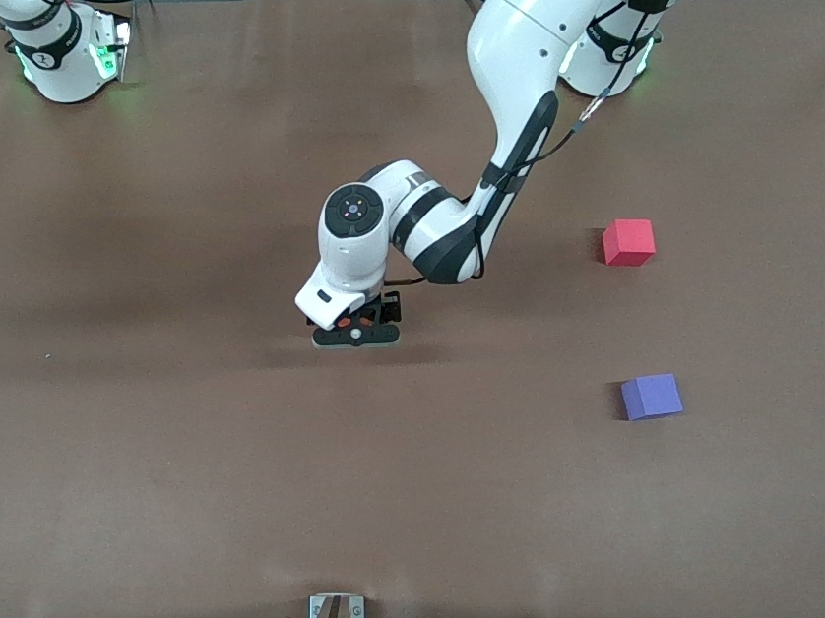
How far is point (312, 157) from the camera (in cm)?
123.9
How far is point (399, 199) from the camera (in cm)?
78.6
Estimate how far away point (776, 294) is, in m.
1.124
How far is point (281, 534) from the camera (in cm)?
100.3
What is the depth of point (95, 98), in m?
1.295
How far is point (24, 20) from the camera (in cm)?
109.6
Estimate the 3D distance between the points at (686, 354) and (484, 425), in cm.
36.8
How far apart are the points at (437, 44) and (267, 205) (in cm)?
49.6
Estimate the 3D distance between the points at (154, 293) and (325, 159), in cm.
40.6
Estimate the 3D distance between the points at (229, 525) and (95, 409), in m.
0.296
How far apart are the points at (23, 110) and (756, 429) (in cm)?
144.2
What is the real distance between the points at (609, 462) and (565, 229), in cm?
41.2
